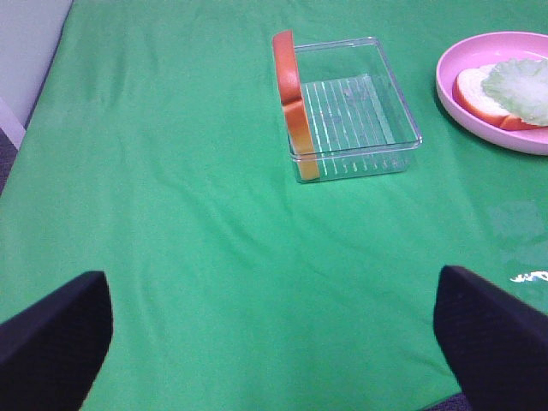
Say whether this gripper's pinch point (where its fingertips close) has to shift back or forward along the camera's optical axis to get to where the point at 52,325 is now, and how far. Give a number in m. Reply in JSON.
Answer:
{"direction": "back", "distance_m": 0.030}

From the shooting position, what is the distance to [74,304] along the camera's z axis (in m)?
0.10

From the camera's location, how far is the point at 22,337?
8.3 cm

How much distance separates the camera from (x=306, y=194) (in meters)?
0.45

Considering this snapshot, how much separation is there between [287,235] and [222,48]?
13.57 inches

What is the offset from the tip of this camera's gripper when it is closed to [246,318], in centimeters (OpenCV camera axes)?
(-2.3, 8.3, 24.8)

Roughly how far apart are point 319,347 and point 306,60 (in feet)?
1.19

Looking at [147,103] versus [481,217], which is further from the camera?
[147,103]

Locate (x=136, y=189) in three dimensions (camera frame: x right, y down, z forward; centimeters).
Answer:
(-15.1, 0.3, 47.1)

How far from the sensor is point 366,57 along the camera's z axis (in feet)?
1.81

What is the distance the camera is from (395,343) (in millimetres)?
347

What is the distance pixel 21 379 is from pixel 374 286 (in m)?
0.33

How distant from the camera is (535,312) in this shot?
0.299 feet

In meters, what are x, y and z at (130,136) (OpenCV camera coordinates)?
(-0.176, -0.062, 0.525)

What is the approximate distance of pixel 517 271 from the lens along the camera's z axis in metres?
0.38

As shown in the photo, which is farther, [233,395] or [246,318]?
[246,318]

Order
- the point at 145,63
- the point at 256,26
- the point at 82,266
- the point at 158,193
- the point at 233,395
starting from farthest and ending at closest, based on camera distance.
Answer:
1. the point at 256,26
2. the point at 145,63
3. the point at 158,193
4. the point at 82,266
5. the point at 233,395

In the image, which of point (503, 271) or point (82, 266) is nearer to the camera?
point (503, 271)

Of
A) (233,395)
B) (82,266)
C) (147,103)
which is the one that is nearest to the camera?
(233,395)

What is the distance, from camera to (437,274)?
15.07 inches

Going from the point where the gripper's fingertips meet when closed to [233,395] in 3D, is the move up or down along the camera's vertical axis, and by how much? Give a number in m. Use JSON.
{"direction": "down", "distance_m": 0.130}

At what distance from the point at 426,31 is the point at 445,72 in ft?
0.42

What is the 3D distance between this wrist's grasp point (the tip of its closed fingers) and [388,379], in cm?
25.7

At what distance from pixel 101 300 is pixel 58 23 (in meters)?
0.71

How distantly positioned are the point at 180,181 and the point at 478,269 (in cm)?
31.3

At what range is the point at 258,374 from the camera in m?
0.34

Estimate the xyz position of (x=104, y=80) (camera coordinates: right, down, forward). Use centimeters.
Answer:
(-23.8, -15.0, 60.1)
